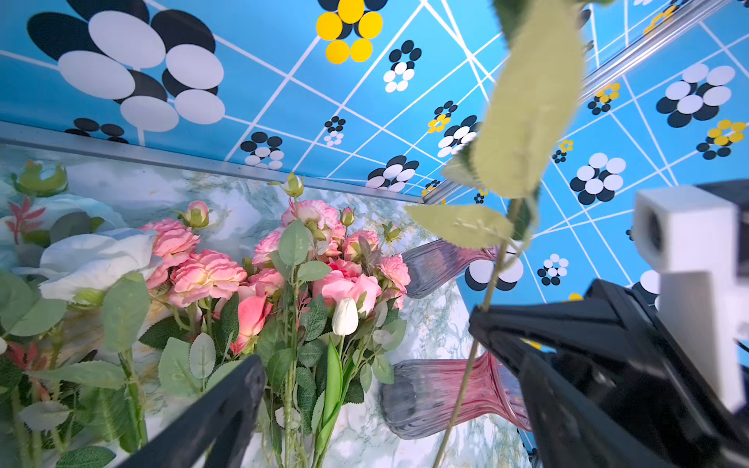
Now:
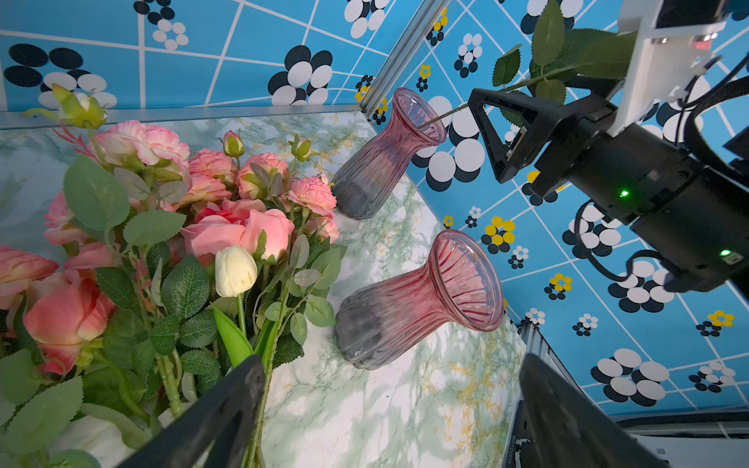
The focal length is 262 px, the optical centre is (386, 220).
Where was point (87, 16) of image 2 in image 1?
[299, 124]
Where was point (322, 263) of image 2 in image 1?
[391, 328]
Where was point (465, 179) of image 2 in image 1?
[503, 287]
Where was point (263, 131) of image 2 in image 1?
[358, 206]
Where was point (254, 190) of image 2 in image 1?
[353, 254]
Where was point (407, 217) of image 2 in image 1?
[446, 306]
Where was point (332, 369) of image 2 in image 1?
[372, 426]
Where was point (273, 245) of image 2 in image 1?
[367, 304]
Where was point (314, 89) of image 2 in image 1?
[396, 181]
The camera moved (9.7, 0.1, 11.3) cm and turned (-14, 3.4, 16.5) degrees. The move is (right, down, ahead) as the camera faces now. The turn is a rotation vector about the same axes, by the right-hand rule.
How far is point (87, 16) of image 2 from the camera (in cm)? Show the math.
In image 1: (299, 124)
Lens distortion: small, but non-square pixels can throw off triangulation
Estimated depth ≈ 28.7 cm
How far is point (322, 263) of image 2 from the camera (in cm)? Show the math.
In image 1: (391, 328)
Lens distortion: small
With the camera's turn undone = (391, 328) rotated by (14, -3.4, -16.5) degrees = (395, 256)
Shift in x = 395 - 322 = 73 px
Pixels from centre = 395 - 386 = 9 px
Depth = (focal length · move right - pixels from centre · move ahead) / shift = (262 · 9.7 - 9 · 11.3) / 73 = (2541.4 - 101.7) / 73 = 2439.7 / 73 = 33.4 cm
